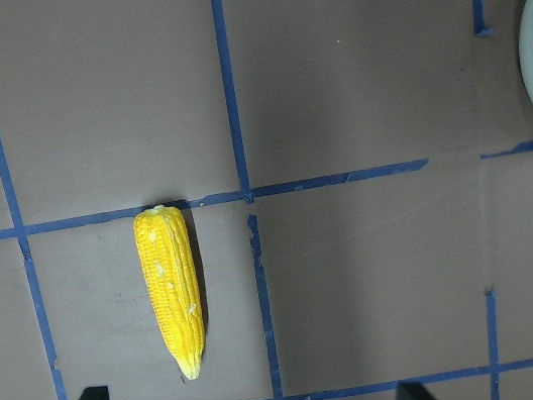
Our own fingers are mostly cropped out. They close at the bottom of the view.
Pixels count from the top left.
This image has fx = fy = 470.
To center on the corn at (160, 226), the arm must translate left.
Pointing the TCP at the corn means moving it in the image up.
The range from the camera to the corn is 44.3 centimetres.
